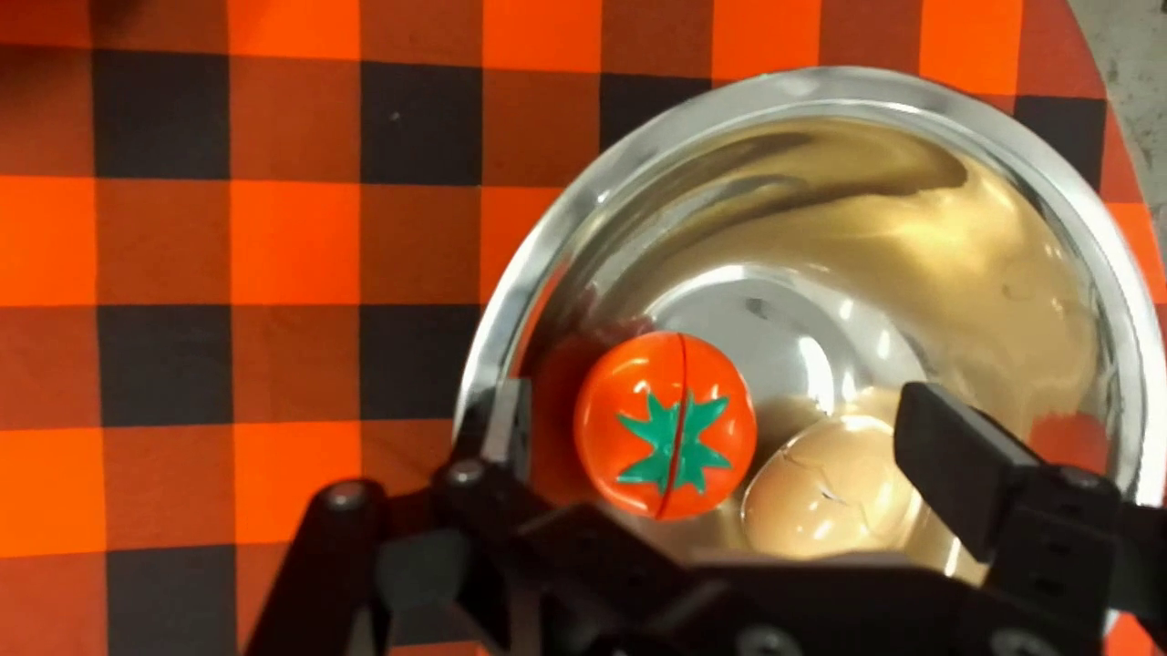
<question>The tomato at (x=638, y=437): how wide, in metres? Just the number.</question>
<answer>0.056</answer>
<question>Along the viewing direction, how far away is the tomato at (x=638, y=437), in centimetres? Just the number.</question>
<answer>20.3</answer>
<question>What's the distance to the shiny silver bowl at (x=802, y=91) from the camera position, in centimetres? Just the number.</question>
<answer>16.8</answer>
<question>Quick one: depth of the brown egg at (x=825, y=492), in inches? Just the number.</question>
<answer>8.6</answer>
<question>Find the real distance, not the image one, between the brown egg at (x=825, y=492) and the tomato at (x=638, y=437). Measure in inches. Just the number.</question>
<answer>2.7</answer>
